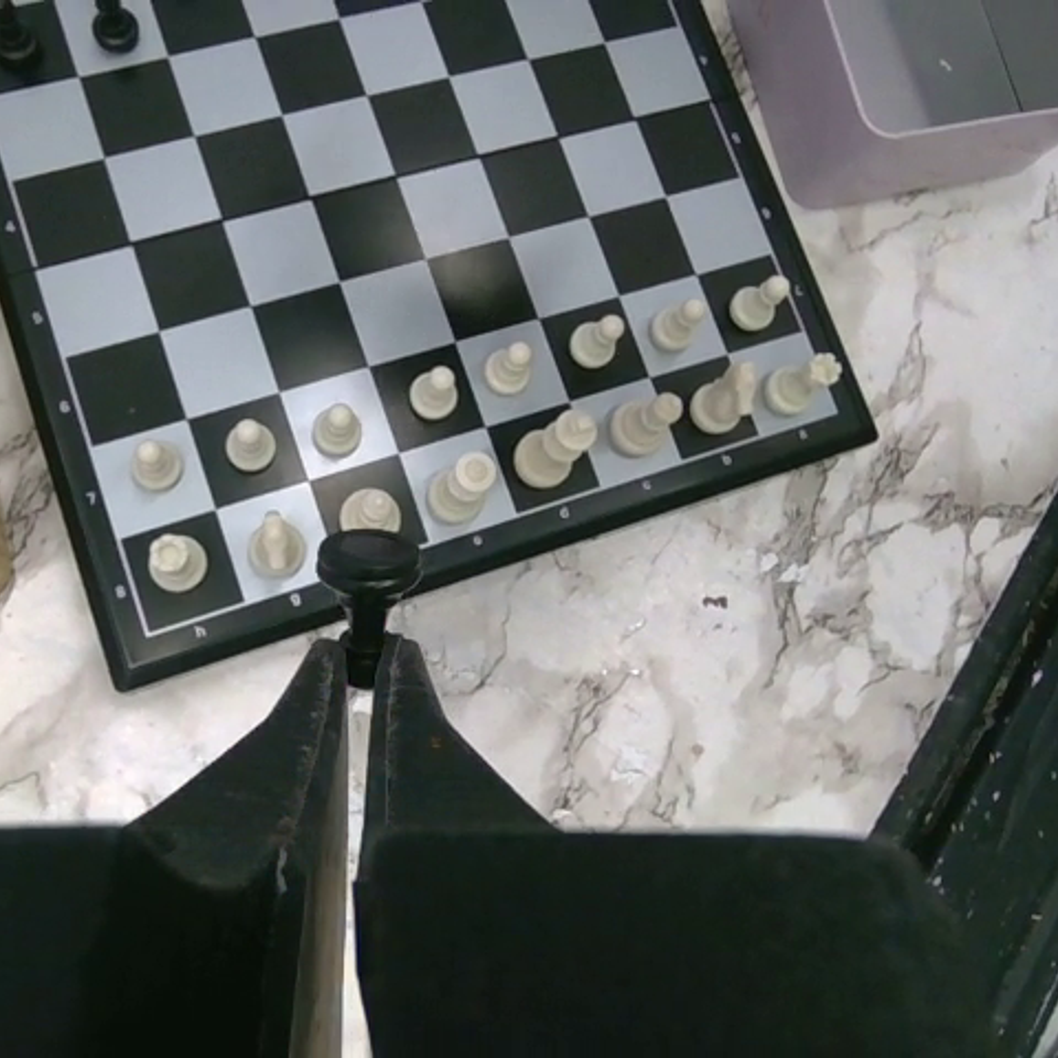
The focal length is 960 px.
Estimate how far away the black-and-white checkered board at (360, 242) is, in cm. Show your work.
True size ≈ 27.7 cm
Edges: (17, 345), (748, 128)
Apparent size = √((748 − 17)² + (345 − 128)²) = 763 px
Distance from the camera = focal length × true size ÷ apparent size = 960 × 27.7 ÷ 763 = 34.9 cm
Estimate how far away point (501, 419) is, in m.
0.33
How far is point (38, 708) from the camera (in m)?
0.31
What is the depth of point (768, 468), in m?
0.34
